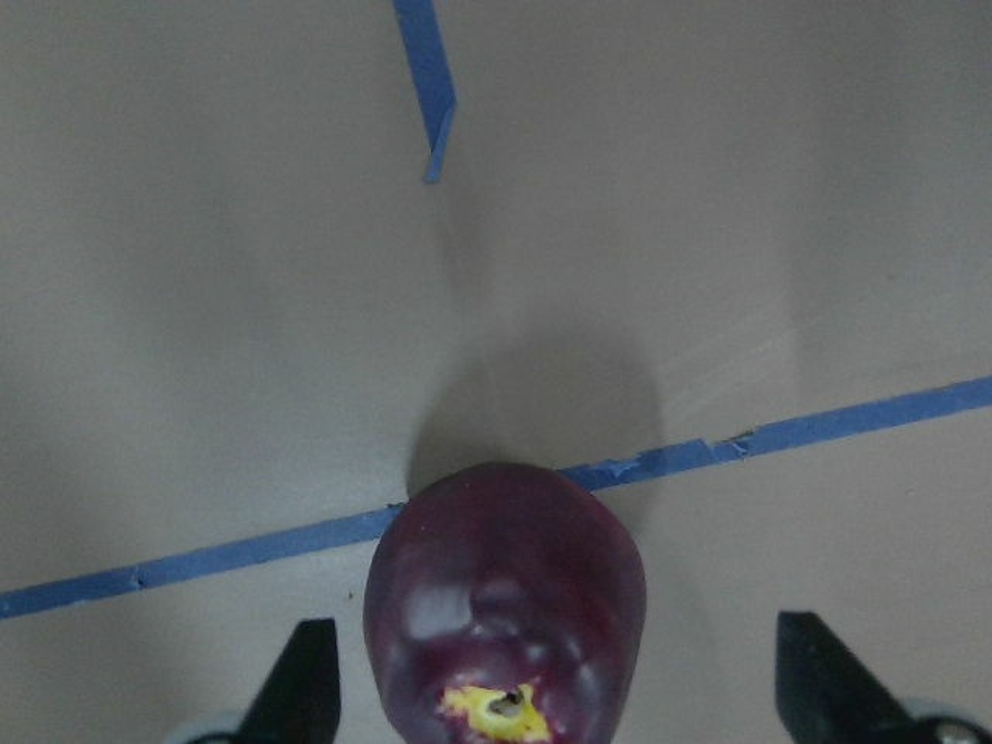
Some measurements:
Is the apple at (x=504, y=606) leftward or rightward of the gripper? Left, that's it.
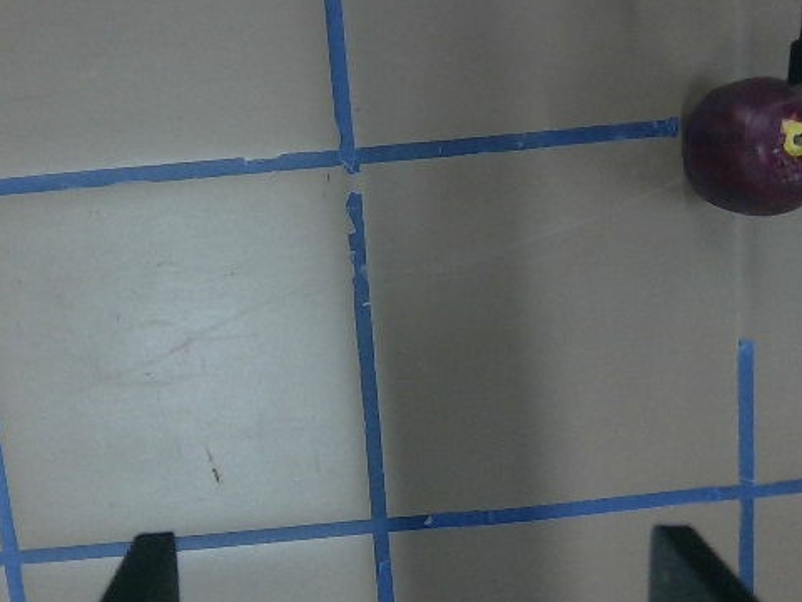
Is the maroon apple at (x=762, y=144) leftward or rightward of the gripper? Right, that's it.
